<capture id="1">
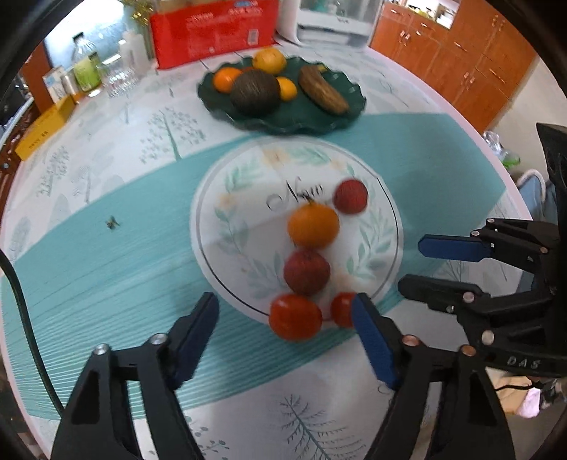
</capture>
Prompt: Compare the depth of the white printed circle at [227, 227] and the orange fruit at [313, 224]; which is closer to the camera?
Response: The orange fruit

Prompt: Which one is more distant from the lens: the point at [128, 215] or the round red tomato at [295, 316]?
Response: The point at [128, 215]

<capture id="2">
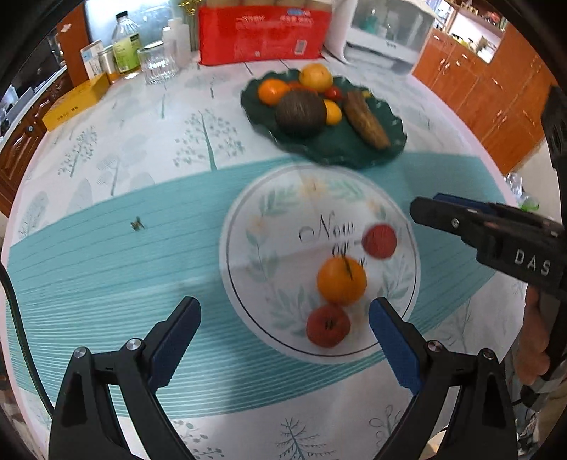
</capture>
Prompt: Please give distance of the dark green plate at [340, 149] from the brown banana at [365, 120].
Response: About 56 mm

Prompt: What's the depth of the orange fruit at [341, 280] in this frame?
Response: About 155 mm

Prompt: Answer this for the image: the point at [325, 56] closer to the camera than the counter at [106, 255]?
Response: No

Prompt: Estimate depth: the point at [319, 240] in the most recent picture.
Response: About 200 mm

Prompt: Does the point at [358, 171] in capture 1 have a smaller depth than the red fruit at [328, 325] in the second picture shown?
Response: No

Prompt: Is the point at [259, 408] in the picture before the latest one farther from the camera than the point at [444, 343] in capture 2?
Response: No

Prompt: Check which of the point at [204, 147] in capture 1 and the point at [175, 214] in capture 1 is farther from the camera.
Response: The point at [204, 147] in capture 1

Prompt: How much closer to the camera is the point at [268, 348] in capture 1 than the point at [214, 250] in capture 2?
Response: 36 mm

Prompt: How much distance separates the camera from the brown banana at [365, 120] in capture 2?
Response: About 239 mm

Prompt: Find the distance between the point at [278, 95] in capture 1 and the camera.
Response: About 218 mm

